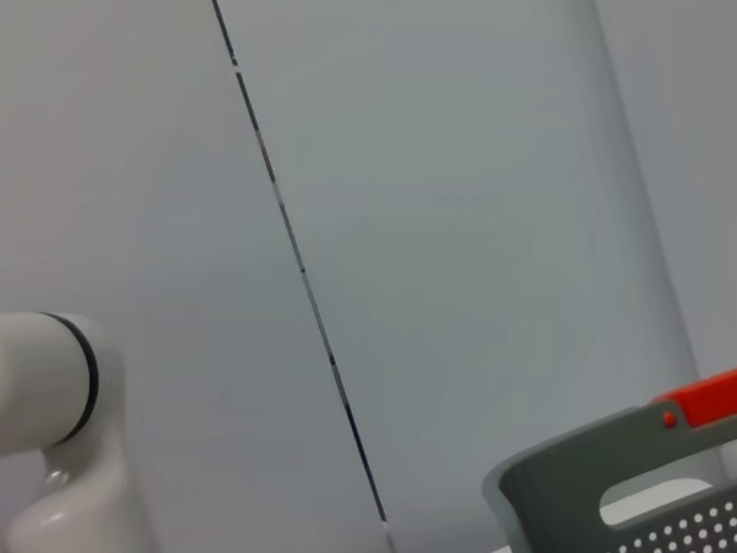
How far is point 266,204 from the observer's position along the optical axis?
802 millimetres

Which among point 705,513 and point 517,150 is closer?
point 705,513

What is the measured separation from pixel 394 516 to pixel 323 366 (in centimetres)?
16.5

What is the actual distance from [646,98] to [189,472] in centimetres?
53.3

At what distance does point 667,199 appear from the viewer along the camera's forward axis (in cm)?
79.7

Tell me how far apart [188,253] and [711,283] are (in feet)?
1.56

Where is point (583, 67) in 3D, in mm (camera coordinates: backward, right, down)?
(-823, 204, -198)

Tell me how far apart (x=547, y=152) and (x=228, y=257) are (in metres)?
0.32

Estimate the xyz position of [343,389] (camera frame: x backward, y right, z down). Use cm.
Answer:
(-83.2, -2.3, 10.7)

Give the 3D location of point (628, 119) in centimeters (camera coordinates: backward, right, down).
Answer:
(-81.0, 24.2, -14.7)

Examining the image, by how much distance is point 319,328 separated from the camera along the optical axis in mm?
823

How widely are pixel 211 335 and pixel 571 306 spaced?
1.145 feet

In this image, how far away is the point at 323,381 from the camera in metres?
0.83

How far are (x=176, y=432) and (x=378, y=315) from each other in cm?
21.3

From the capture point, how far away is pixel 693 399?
51.7 cm

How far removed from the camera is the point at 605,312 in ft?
2.82

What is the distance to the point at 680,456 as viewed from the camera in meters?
0.51

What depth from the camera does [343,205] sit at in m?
0.81

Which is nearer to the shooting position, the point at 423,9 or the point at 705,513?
the point at 705,513

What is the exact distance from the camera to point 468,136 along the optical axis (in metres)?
0.82
